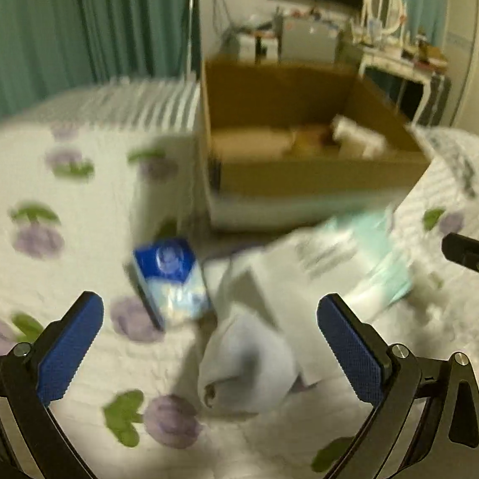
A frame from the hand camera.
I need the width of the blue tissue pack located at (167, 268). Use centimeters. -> roughly 5.0cm
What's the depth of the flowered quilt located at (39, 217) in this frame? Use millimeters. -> Looks like 202mm.
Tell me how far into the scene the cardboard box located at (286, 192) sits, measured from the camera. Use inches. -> Maybe 7.2in.
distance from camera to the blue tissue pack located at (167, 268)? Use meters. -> About 0.201m from the camera.
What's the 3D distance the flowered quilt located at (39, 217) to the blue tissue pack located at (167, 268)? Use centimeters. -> It comes to 13.0cm.
